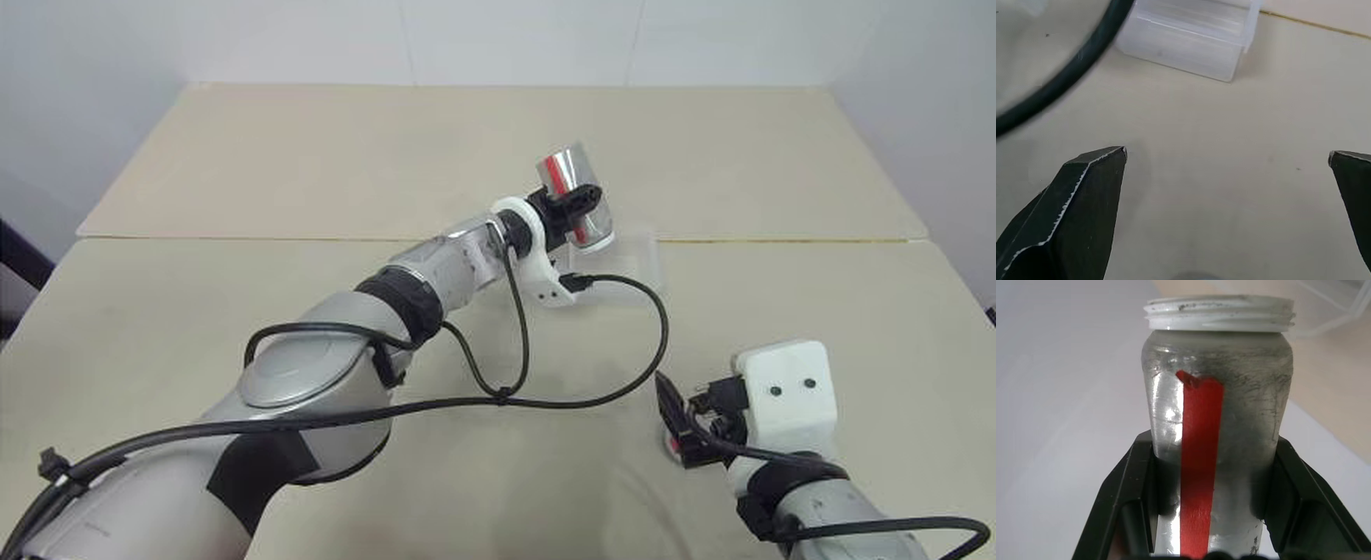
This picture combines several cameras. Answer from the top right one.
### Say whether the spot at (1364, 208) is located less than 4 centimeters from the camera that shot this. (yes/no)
No.

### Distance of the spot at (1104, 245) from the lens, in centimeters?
8

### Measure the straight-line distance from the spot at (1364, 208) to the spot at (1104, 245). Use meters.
0.07

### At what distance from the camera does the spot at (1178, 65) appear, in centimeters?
25

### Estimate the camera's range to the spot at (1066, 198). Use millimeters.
67

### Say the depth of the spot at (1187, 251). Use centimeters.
17

